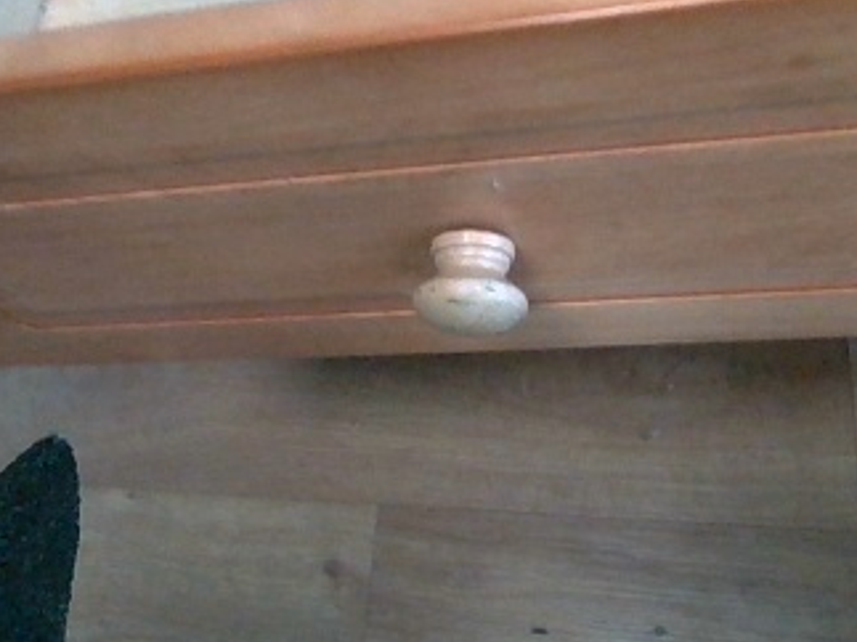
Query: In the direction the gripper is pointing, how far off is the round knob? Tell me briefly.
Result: 0.106 meters more.
